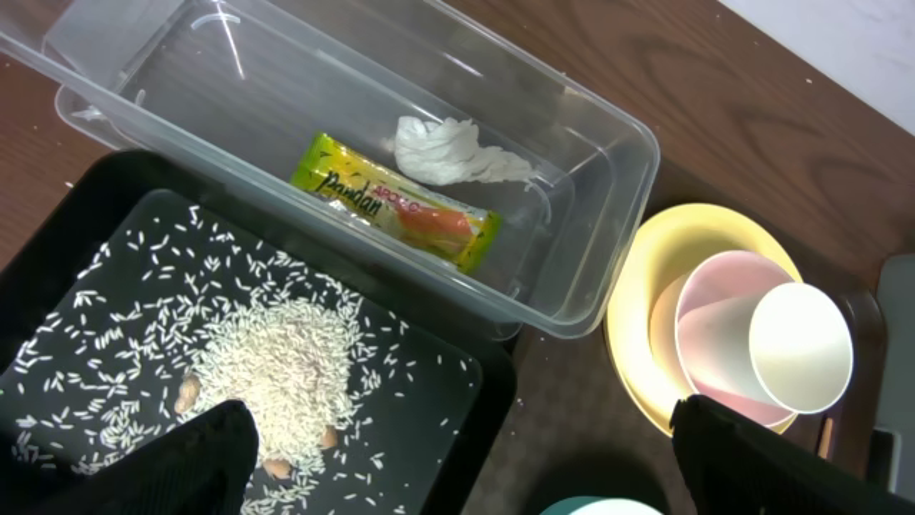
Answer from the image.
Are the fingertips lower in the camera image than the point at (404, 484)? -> no
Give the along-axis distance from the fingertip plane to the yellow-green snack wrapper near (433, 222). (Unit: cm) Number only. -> 21.8
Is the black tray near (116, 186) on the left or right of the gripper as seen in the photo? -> left
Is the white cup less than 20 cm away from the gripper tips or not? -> no
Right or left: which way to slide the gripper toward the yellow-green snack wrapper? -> left
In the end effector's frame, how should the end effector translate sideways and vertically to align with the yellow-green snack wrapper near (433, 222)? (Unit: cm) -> 1.8 to the left / 4.3 down
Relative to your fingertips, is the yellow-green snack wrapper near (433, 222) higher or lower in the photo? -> higher
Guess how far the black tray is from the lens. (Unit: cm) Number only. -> 27.2
